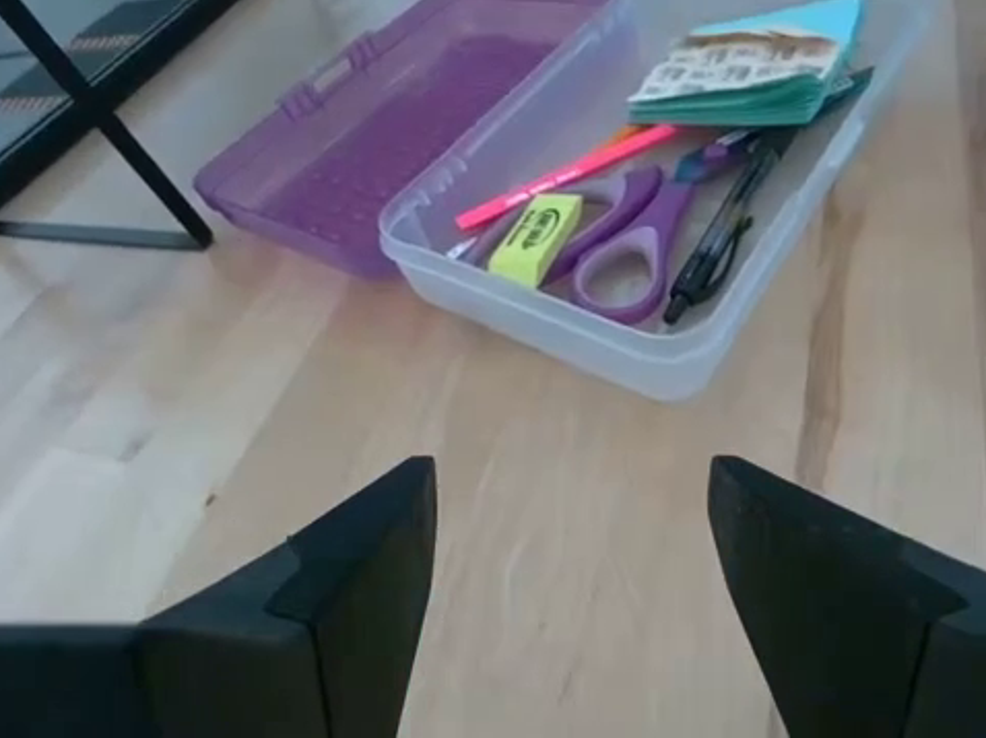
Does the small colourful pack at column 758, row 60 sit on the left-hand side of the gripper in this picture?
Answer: nope
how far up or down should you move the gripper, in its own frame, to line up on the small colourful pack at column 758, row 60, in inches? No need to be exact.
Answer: 3 in up.
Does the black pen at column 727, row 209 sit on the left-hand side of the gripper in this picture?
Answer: nope
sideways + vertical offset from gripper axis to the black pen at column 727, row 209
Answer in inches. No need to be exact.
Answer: 3 in right, 1 in up.
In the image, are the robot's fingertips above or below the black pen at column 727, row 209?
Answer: Below.
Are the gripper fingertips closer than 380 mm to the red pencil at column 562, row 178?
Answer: yep
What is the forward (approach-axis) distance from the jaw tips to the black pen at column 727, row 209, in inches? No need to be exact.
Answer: Approx. 6 in.
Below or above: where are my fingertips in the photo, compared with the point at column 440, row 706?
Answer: Above.
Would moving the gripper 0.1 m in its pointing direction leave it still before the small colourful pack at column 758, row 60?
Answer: yep
